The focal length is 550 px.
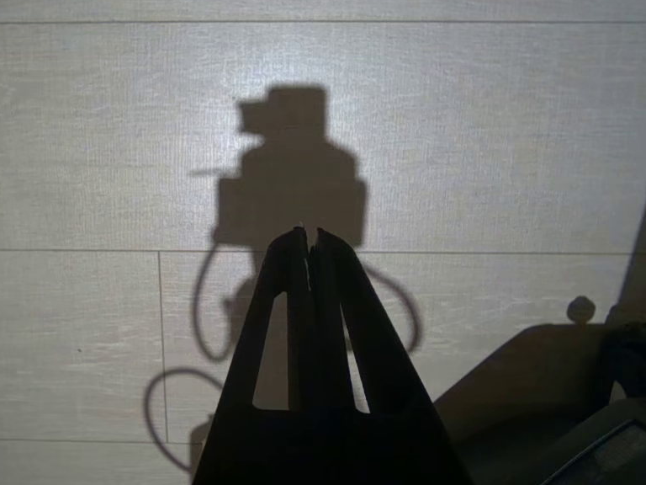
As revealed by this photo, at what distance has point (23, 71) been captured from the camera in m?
0.444

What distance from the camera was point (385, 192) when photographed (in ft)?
1.613

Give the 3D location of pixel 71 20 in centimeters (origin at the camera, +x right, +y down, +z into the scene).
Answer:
(-20.9, -18.5, 44.1)

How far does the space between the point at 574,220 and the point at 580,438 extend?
8.57 inches

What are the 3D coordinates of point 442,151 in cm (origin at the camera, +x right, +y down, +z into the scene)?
(10.1, -7.7, 49.0)

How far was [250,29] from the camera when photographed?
17.97 inches

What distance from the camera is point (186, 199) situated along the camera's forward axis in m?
0.476

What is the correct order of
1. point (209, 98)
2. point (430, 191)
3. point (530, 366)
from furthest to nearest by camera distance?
point (530, 366) → point (430, 191) → point (209, 98)

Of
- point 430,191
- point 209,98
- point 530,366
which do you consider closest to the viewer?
point 209,98

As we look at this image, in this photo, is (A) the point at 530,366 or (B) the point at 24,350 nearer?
(B) the point at 24,350

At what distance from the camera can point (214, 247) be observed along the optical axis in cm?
48.6

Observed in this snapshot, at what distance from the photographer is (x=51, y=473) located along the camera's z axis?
1.679 ft

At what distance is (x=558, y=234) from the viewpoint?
51.3cm

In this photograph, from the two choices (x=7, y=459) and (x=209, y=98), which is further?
(x=7, y=459)

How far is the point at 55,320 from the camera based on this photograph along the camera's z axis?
0.484m

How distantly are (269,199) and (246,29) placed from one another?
0.142m

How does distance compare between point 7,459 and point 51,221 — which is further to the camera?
point 7,459

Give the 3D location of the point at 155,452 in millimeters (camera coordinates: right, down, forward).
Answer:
(-166, 208, 516)

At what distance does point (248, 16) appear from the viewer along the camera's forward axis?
0.454 m

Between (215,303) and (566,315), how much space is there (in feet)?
1.058

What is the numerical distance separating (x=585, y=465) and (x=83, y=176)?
43.3 cm

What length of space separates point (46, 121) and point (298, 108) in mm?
217

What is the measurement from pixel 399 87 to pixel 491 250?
166 millimetres
